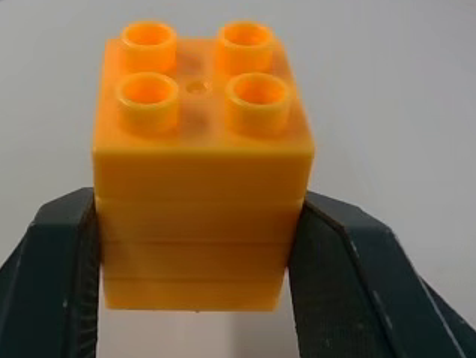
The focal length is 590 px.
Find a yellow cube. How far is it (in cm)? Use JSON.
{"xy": [196, 162], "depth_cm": 8.4}
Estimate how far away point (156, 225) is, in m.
0.09
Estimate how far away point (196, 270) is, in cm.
9.9
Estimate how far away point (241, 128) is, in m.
0.08
